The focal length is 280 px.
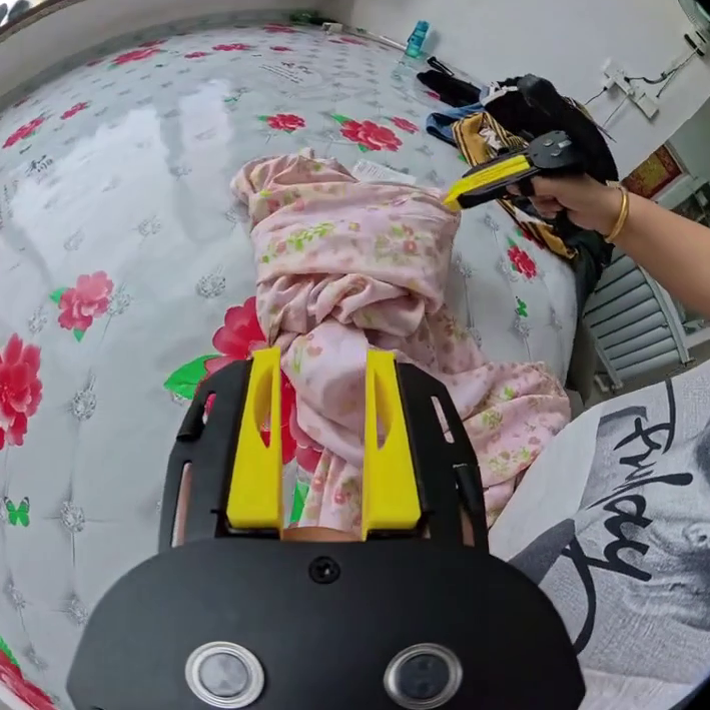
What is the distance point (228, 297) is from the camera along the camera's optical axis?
11.77 inches

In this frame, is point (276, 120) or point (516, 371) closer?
point (516, 371)

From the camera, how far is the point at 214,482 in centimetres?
6.5

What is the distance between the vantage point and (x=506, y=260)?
0.491 metres

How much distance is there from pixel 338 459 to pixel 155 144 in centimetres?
60.0

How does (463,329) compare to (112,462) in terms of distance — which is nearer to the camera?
(112,462)

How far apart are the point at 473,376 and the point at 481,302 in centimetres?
15.1

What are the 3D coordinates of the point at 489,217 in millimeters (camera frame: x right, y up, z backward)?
(295, 292, -530)

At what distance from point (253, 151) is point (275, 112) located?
18.3cm

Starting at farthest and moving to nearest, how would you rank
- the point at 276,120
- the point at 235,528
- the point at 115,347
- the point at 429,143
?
the point at 429,143 > the point at 276,120 > the point at 115,347 > the point at 235,528

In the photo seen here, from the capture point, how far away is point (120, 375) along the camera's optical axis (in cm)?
23.3

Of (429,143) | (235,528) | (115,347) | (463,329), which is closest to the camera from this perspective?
(235,528)

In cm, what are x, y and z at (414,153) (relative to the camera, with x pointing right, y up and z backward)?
(14.3, 45.4, -53.8)

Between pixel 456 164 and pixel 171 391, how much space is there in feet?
2.474

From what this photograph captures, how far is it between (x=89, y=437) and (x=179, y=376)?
4.93 inches

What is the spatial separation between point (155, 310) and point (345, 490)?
281 mm

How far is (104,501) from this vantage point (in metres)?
0.188

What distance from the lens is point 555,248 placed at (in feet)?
1.858

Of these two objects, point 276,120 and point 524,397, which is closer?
point 524,397

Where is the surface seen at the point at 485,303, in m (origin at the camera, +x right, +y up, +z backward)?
(0.210, 0.081, -0.423)

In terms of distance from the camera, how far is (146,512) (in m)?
0.201

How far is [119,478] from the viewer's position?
0.202 meters

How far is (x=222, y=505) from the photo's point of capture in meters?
0.060
